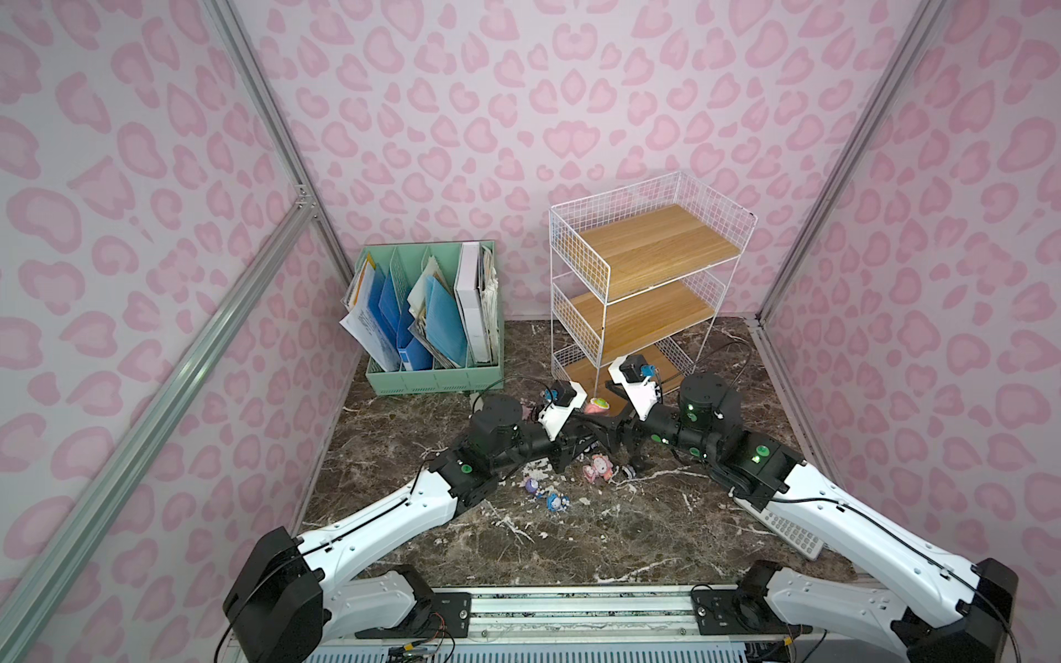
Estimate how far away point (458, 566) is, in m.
0.808
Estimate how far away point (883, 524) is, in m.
0.445
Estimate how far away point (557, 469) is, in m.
0.651
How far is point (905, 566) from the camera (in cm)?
41.6
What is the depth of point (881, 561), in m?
0.428
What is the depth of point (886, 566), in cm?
42.7
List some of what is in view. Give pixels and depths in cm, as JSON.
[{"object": "blue Doraemon figurine", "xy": [555, 503], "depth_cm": 86.0}, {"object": "papers and folders", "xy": [439, 325], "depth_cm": 95.7}, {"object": "mint green file organizer", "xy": [446, 379], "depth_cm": 103.1}, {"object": "aluminium base rail", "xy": [445, 614], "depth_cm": 74.9}, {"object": "aluminium frame profile", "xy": [200, 363], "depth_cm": 63.1}]
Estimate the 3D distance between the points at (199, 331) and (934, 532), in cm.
131.9
